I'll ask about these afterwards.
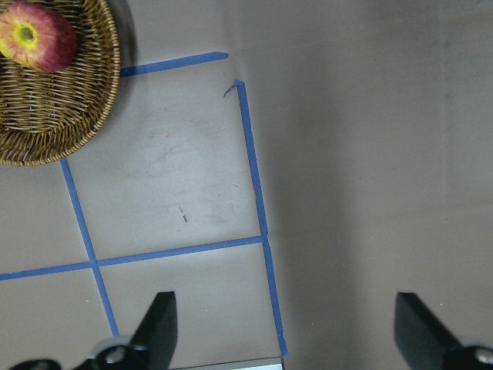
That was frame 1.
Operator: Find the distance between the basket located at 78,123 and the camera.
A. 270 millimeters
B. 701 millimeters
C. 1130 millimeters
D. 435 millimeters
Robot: D
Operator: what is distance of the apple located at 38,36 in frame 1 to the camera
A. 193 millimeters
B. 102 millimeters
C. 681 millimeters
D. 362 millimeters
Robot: D
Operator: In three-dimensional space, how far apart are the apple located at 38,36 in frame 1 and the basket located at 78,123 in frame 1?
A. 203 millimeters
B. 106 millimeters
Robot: B
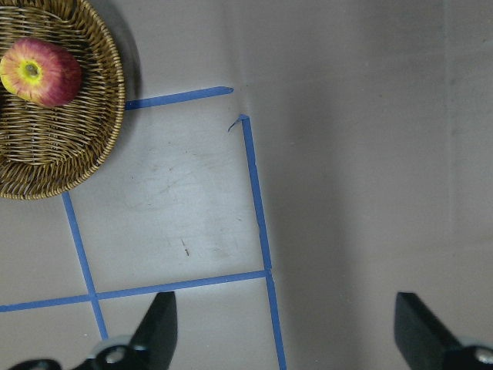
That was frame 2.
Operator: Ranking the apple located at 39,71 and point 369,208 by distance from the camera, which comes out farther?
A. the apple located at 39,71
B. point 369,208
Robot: B
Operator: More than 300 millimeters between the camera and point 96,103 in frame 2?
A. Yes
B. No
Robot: A
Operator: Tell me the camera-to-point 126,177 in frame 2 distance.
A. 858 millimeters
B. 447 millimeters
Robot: B
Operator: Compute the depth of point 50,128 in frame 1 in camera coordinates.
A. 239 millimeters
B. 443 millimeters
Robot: B
